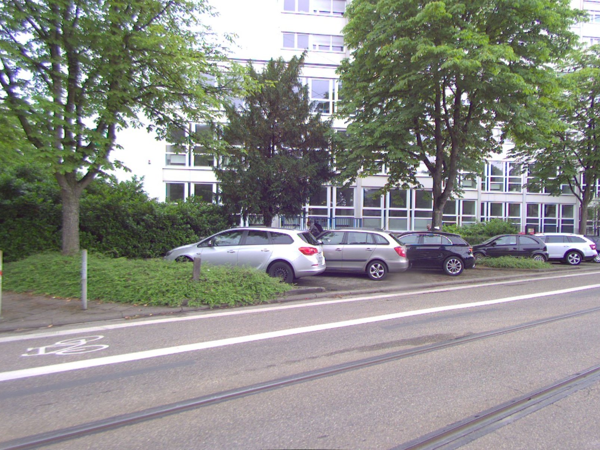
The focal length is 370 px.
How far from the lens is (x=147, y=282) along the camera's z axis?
748 cm

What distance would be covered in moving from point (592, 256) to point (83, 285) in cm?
2116

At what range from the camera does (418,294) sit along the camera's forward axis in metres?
8.36

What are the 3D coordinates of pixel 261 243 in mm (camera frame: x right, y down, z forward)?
(-985, 470, 9584)

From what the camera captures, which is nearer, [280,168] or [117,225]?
[117,225]

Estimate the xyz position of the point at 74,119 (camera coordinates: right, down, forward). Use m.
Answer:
(-5.97, -2.67, 9.91)

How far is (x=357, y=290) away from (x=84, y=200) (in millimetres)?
9637

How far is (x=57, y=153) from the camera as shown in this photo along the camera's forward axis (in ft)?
26.2

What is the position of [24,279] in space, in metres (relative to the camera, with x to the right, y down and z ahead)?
(-5.88, 1.12, 8.01)

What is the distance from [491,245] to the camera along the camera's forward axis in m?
16.7

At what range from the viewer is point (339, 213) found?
2472 centimetres

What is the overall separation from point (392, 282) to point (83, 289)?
7544 millimetres

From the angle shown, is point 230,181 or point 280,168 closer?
point 230,181

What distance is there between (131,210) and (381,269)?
29.2 ft

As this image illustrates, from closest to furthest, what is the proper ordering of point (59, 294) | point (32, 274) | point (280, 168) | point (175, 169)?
point (59, 294)
point (32, 274)
point (280, 168)
point (175, 169)

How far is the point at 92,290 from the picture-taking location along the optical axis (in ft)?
24.5

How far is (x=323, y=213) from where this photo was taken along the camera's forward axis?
24618 millimetres

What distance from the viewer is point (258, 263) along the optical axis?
9.54 meters

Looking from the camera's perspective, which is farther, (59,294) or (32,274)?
(32,274)

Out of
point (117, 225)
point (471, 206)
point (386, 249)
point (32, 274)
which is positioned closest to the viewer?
point (32, 274)

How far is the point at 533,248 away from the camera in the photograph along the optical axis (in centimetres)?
1625

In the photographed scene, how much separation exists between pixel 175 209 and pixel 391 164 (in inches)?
416

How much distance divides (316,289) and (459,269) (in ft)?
22.8
